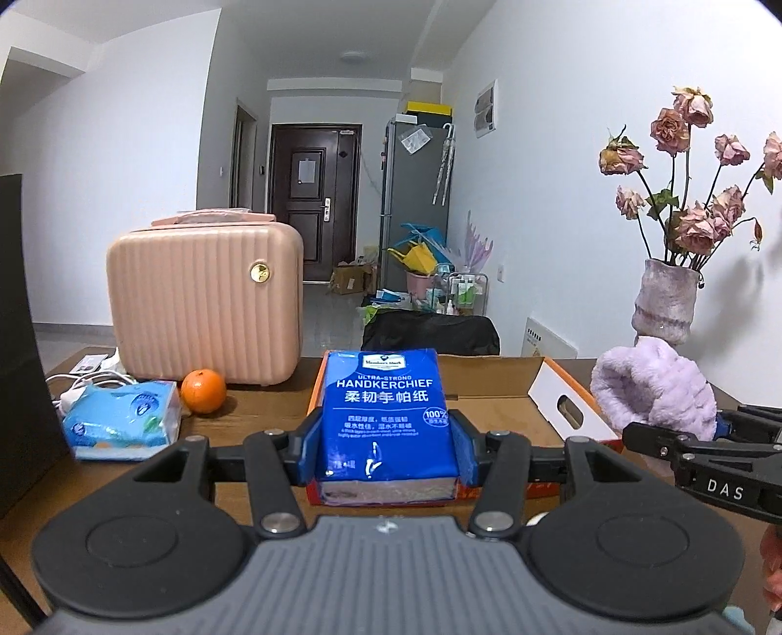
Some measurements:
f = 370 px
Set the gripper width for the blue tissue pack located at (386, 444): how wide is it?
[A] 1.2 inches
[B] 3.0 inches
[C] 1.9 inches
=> C
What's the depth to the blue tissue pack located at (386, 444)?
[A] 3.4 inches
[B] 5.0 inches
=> B
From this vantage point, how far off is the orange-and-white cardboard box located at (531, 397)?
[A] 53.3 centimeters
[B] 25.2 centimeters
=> A
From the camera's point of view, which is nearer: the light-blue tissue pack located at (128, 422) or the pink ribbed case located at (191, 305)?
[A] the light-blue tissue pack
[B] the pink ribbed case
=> A
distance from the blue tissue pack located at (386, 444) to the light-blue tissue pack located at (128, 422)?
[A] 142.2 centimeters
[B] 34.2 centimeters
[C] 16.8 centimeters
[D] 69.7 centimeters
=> B
